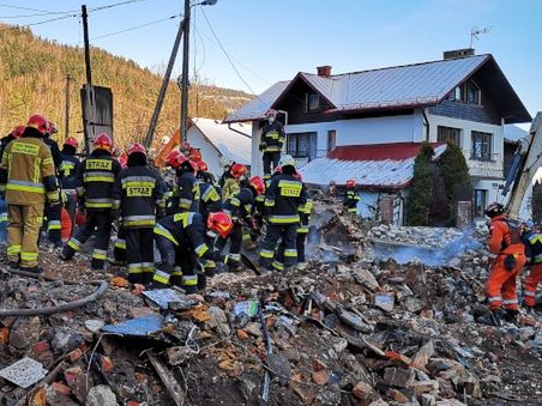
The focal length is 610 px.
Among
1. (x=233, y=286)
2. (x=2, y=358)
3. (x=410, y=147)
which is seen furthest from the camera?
(x=410, y=147)

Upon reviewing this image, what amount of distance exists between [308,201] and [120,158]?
3.33 m

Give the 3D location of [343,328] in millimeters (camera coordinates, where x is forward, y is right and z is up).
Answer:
(7817, 914, -1598)

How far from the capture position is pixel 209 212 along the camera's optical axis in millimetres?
9073

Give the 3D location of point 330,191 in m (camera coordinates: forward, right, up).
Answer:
(19.55, 1.88, 0.39)

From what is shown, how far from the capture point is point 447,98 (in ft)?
92.9

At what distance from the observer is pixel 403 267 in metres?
11.5

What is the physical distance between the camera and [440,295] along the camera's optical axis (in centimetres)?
1058

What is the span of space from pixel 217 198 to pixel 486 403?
4351 millimetres

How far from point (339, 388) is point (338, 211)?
384 inches

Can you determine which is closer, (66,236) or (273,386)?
(273,386)

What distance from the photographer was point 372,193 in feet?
86.9

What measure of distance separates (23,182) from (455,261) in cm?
971

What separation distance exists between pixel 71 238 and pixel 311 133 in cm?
2303

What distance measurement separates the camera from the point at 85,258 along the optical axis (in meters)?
9.48

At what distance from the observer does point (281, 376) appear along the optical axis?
623cm

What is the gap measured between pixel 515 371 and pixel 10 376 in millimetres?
6077

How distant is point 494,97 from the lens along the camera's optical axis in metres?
31.1

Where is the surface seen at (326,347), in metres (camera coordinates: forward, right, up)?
(7.12, 0.64, -1.68)

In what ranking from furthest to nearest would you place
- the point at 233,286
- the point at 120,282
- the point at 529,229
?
1. the point at 529,229
2. the point at 233,286
3. the point at 120,282

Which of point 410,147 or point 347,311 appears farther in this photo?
point 410,147

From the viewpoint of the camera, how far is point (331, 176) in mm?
28105

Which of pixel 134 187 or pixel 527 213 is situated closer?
pixel 134 187
